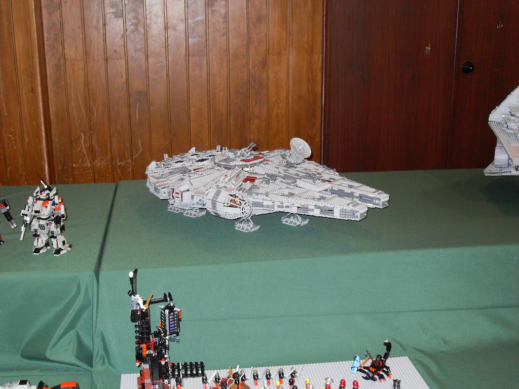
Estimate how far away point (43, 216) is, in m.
1.626
